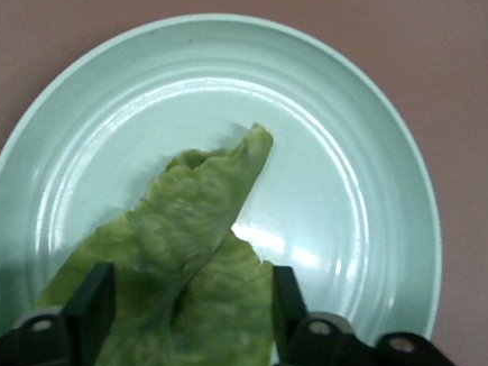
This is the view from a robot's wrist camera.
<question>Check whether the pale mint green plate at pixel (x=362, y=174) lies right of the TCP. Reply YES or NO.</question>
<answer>YES.</answer>
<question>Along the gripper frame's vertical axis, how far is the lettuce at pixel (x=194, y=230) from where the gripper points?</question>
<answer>The TCP, moving up or down in the gripper frame to center on the lettuce at pixel (x=194, y=230), needs to go 22 mm up.</answer>
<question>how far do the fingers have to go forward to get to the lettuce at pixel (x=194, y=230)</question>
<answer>Something like 13 mm.</answer>
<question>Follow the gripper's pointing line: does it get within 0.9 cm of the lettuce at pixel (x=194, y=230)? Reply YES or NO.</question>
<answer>NO.</answer>
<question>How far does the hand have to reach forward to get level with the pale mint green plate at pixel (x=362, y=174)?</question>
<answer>The pale mint green plate at pixel (x=362, y=174): 56 mm.</answer>
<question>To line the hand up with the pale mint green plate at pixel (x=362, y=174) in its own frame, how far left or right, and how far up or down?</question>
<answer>The in-plane displacement from the gripper axis to the pale mint green plate at pixel (x=362, y=174) amounts to 81 mm to the right and 37 mm up.</answer>
